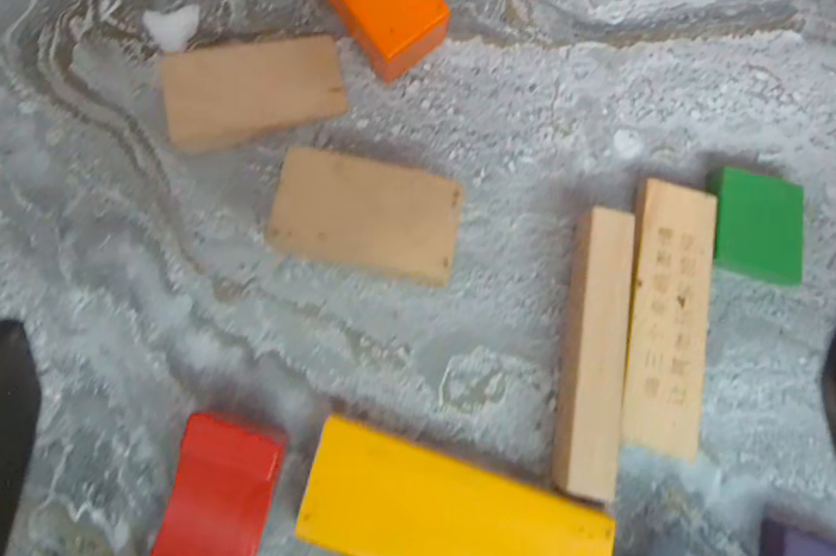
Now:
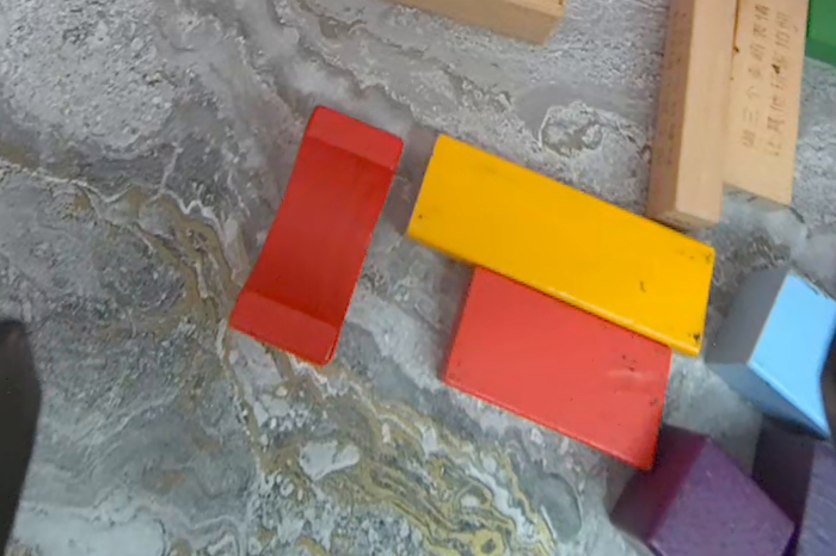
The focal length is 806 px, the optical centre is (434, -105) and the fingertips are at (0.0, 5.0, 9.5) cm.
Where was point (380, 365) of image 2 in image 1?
out of view
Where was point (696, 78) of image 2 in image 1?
[591, 328]
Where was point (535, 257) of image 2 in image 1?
[425, 550]
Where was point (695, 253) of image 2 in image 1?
[594, 530]
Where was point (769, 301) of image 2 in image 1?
out of view
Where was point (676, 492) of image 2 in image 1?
out of view
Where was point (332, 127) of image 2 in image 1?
[207, 439]
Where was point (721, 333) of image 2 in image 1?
out of view
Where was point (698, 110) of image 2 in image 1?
[592, 366]
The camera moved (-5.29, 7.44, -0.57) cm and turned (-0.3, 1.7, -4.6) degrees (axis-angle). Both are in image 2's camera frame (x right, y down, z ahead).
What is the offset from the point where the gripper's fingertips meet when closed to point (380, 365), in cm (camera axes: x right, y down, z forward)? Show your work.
In image 1: out of view, so can't triangulate
Depth ~ 23.3 cm
Right of the camera ~ -1.6 cm
Down from the camera ~ 12.8 cm
From the fingertips = (right, down, depth) - fingertips = (-1.6, 12.8, 23.3) - (0.0, 5.0, 9.5) = (-1.6, 7.8, 13.8) cm
Between the fingers? no
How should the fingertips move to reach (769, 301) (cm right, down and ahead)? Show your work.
In image 1: out of view, so can't triangulate
Depth ~ 22.7 cm
Right of the camera ~ 9.5 cm
Down from the camera ~ 10.7 cm
From the fingertips = (right, down, depth) - fingertips = (9.5, 10.7, 22.7) - (0.0, 5.0, 9.5) = (9.5, 5.7, 13.2) cm
Between the fingers? no
